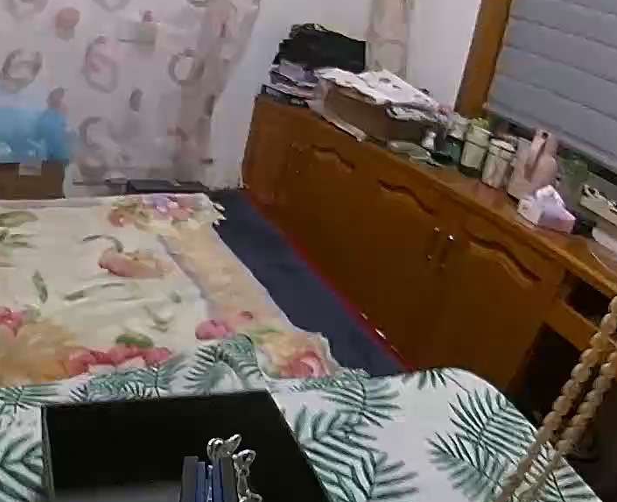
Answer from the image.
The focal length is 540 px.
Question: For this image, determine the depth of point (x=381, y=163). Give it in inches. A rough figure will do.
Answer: 69 in.

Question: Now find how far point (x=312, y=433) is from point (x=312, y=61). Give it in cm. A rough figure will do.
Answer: 196 cm.

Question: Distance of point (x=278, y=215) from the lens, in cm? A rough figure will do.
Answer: 219 cm.

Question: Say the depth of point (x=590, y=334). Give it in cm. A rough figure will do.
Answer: 119 cm.

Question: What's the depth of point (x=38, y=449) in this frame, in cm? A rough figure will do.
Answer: 27 cm.

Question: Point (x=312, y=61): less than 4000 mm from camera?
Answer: Yes.

